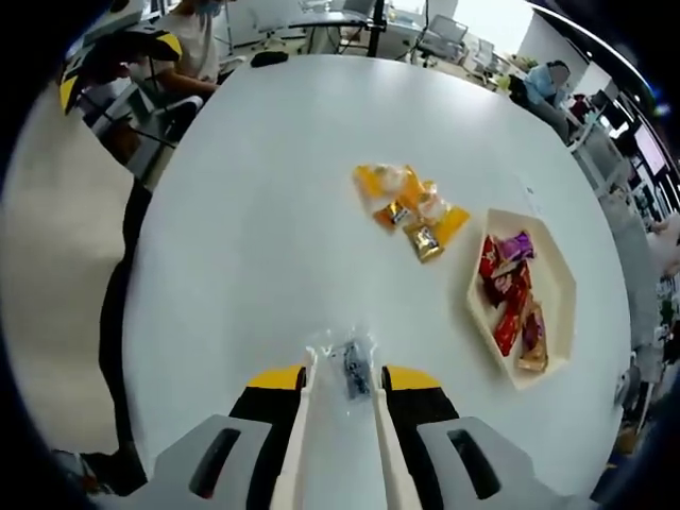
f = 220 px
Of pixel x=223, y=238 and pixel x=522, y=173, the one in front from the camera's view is pixel x=223, y=238.
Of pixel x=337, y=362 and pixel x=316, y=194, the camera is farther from pixel x=316, y=194.
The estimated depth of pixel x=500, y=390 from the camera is 6.5in.
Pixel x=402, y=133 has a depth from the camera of 11.2in.
